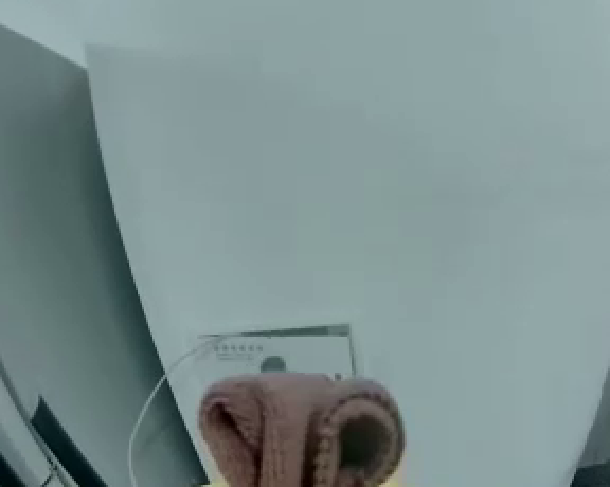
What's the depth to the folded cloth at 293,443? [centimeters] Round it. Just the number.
7
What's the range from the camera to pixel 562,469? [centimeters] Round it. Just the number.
47
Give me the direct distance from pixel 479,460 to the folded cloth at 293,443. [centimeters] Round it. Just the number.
67
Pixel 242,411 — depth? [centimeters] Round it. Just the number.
8
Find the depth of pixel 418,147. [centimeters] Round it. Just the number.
46
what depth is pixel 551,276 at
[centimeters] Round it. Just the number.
45
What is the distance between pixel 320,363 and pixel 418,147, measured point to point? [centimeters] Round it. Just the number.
37
